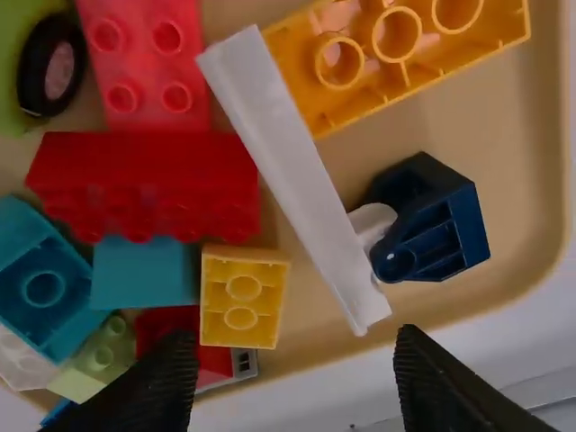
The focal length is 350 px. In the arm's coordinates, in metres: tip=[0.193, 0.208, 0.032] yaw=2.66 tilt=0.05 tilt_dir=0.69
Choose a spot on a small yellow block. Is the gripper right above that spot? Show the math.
Small yellow block: pixel (243, 297)
Spot straight below the gripper: (299, 267)
Error right in the image ≈ -0.020 m
Error up in the image ≈ -0.011 m
Image right, in the arm's axes = (cos(yaw), sin(yaw)) = (cos(2.66), sin(2.66)) = (-0.886, 0.463)
Image up, in the arm's axes = (-sin(yaw), cos(yaw)) = (-0.463, -0.886)
Move = error right × image right + error up × image up = -0.020 × (-0.886, 0.463) + (-0.011) × (-0.463, -0.886) = (0.023, 0.000) m
New position = tip + move = (0.193, 0.208) + (0.023, 0.000) = (0.216, 0.208) m
Distance to move = √(0.023² + 0.000²) = 0.023 m
Lined up (within 0.02 m)? 0.023 ≥ 0.02, so no
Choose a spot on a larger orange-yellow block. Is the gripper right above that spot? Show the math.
Larger orange-yellow block: pixel (388, 58)
Spot straight below the gripper: (299, 267)
Error right in the image ≈ 0.025 m
Error up in the image ≈ 0.068 m
Image right, in the arm's axes = (cos(yaw), sin(yaw)) = (cos(2.66), sin(2.66)) = (-0.886, 0.463)
Image up, in the arm's axes = (-sin(yaw), cos(yaw)) = (-0.463, -0.886)
Move = error right × image right + error up × image up = 0.025 × (-0.886, 0.463) + 0.068 × (-0.463, -0.886) = (-0.054, -0.049) m
New position = tip + move = (0.193, 0.208) + (-0.054, -0.049) = (0.139, 0.159) m
Distance to move = √((-0.054)² + (-0.049)²) = 0.073 m
Lined up (within 0.02 m)? 0.073 ≥ 0.02, so no
